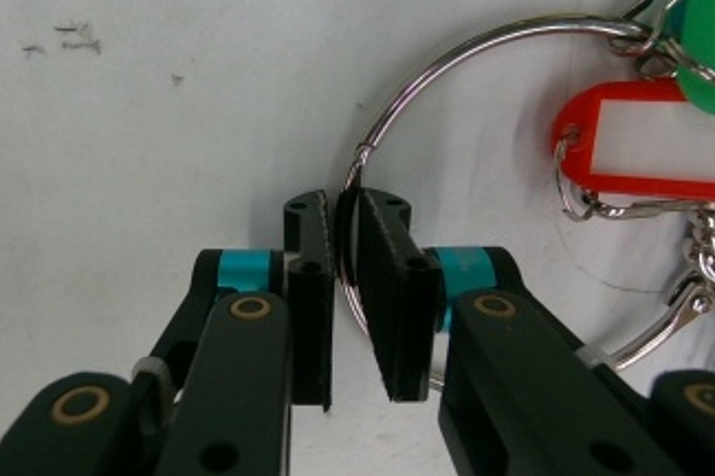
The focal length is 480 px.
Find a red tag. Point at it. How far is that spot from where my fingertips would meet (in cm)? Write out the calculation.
Where the fingertips would meet: at (329, 241), depth ≈ 11.2 cm
Red tag: at (650, 148), depth ≈ 9.2 cm
Ahead = object depth - fingertip depth = 9.2 - 11.2 = -2.0 cm
Right of the fingertips ≈ 6.1 cm
Down from the fingertips ≈ -1.9 cm
Distance = √(ahead² + right² + down²) = √((-2.0)² + 6.1² + (-1.9)²) = 6.7 cm
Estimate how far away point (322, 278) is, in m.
0.069
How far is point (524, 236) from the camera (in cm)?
10.9
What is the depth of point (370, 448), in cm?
12.6
